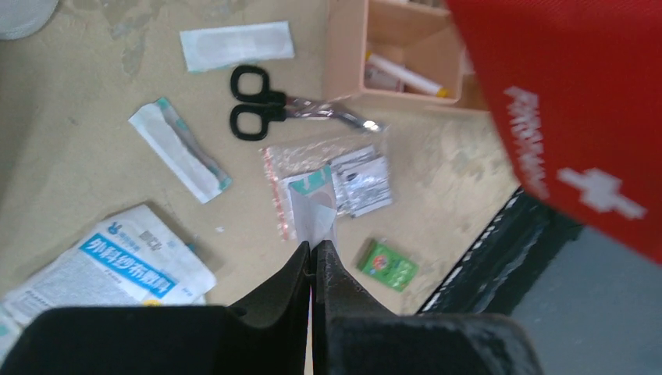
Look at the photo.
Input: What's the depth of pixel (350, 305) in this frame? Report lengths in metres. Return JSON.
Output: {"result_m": 0.080}
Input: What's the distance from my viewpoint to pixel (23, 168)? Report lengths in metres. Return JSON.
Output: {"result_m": 0.243}
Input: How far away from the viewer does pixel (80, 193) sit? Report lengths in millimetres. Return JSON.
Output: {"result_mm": 257}
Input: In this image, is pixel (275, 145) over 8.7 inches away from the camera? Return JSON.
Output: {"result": true}
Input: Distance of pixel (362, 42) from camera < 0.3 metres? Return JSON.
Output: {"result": true}
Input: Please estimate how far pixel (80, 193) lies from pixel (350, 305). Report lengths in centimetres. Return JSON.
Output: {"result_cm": 27.0}
